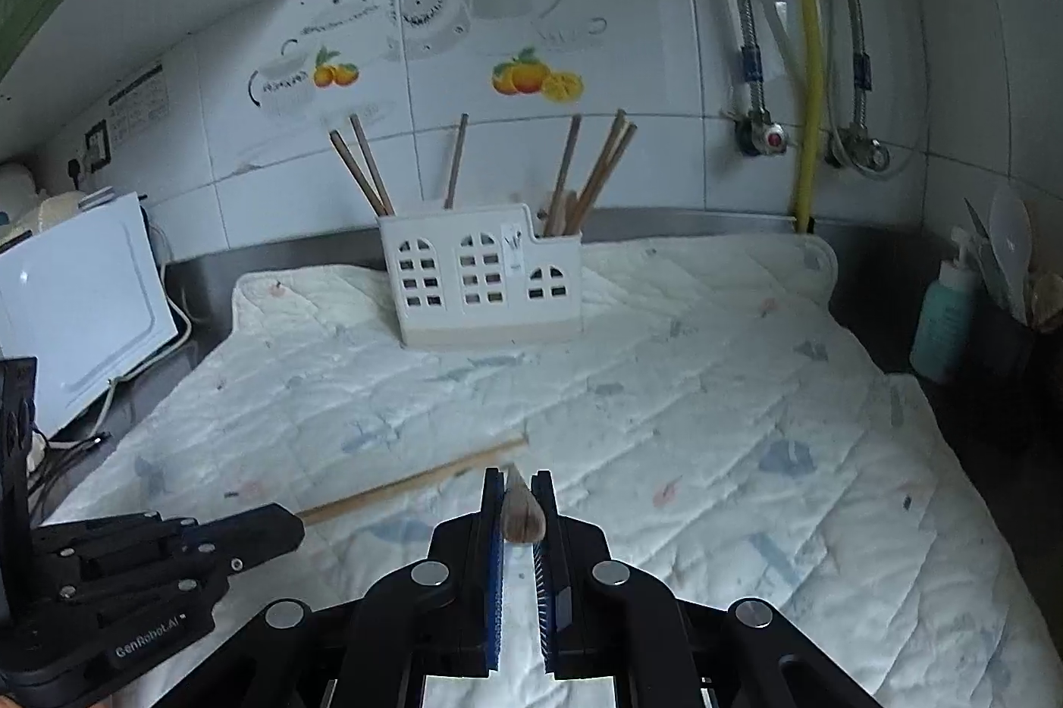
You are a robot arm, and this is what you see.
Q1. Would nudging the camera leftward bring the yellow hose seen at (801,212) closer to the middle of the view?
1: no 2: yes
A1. 1

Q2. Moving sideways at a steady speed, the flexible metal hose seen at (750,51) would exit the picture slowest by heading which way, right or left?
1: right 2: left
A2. 2

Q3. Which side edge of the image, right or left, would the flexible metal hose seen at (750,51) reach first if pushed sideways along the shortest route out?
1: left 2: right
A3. 2

